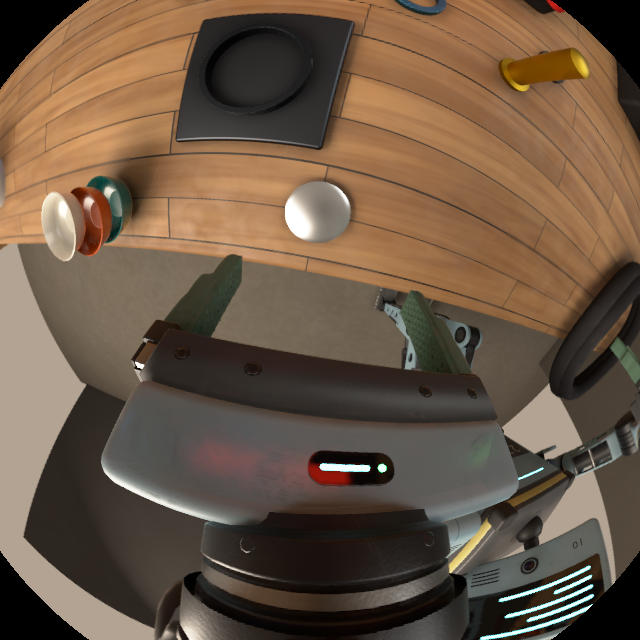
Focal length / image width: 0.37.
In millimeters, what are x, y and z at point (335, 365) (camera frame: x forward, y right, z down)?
(67, 4, 13)

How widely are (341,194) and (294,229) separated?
0.228ft

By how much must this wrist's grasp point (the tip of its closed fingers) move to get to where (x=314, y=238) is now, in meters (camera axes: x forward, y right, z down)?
(0.124, -0.011, -0.075)

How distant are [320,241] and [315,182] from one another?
7.3cm

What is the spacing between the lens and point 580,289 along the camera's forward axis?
0.294m

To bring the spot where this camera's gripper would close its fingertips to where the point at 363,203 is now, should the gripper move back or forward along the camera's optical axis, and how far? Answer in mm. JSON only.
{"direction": "forward", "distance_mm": 104}

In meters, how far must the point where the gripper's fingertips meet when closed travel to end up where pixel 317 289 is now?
1.059

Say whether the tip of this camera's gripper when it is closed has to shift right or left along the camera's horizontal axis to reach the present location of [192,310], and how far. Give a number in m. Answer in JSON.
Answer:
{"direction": "left", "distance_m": 0.057}

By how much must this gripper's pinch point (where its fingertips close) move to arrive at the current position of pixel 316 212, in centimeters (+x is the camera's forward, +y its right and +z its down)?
(10.4, -0.8, -10.1)

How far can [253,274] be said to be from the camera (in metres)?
1.153

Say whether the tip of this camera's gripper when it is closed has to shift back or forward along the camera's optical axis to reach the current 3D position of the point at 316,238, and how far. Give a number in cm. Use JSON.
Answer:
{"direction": "forward", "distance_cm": 12.4}

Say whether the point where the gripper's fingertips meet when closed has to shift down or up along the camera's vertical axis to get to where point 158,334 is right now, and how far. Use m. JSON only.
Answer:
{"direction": "down", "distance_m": 0.028}

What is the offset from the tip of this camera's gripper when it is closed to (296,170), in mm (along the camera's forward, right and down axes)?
(82, -31, -147)

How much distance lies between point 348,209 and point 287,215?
0.071m

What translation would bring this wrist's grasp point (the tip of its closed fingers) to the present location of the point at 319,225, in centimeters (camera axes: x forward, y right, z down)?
(11.4, -0.5, -8.8)

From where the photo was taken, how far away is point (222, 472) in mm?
37

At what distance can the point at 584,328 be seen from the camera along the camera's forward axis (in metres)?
0.291

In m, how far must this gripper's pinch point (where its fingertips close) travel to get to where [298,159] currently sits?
0.176

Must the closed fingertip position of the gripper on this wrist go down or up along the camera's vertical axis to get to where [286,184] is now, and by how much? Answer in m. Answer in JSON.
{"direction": "up", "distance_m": 0.134}

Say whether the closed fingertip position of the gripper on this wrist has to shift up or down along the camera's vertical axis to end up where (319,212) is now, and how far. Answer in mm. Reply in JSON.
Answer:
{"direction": "up", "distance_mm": 101}
